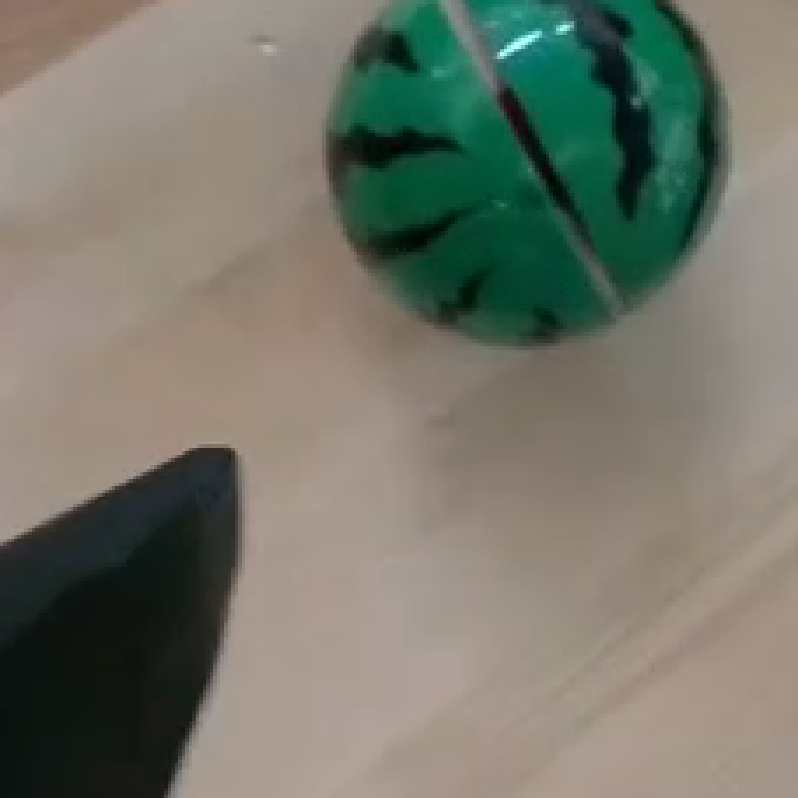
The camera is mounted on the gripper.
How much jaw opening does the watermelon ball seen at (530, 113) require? 5.8 cm.
